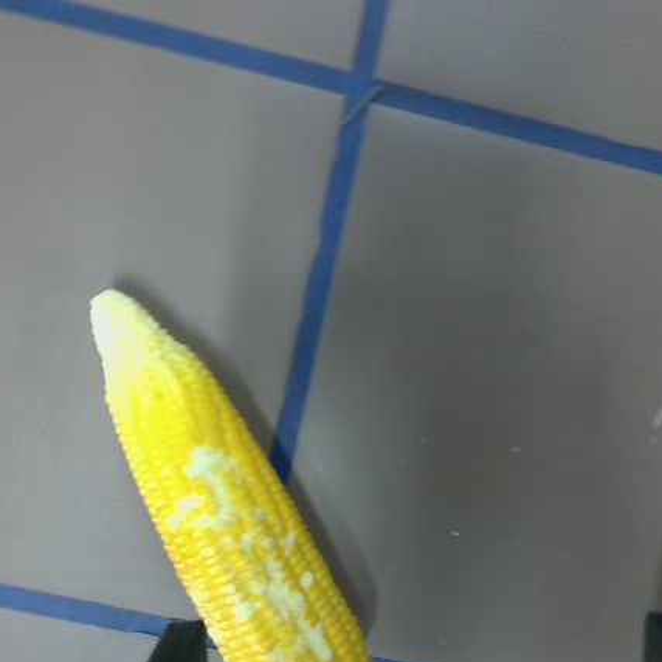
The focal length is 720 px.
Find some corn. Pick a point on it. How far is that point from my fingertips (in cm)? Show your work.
Where the fingertips would meet: at (419, 632), depth: about 16.0 cm
Corn: at (244, 554), depth: about 26.0 cm
Forward = object depth - fingertip depth = 26.0 - 16.0 = 10.0 cm
Right of the fingertips: about -5.6 cm
Down from the fingertips: about 0.7 cm
Distance = sqrt(forward^2 + right^2 + down^2) = sqrt(10.0^2 + (-5.6)^2 + 0.7^2) = 11.5 cm
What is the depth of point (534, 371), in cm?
31.0
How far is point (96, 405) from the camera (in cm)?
29.9
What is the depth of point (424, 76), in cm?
29.8
